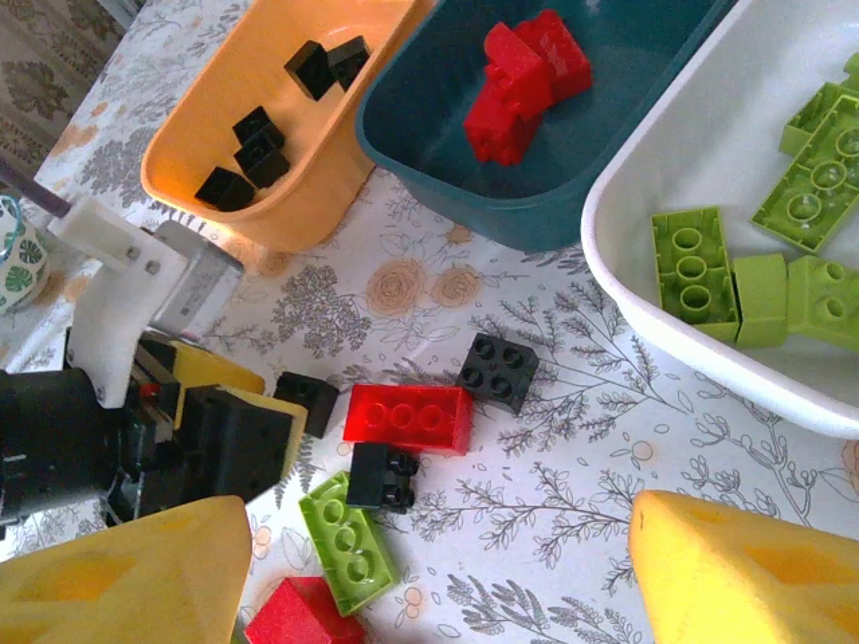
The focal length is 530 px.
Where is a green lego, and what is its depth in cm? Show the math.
Position in the image: (346, 540)
Endpoints: (324, 483), (371, 600)
Apparent span = √((371 − 324)² + (600 − 483)²) = 126 px
Real span ≈ 6.4 cm
Distance from the camera = focal length × real span ÷ apparent span = 530 × 6.4 ÷ 126 = 26.9 cm
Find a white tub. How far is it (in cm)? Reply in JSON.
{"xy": [705, 146], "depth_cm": 28.2}
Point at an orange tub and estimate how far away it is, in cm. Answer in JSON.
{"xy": [290, 215], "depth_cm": 33.1}
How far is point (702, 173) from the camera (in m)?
0.283
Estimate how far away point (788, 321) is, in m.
0.209
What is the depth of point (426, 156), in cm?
36.1
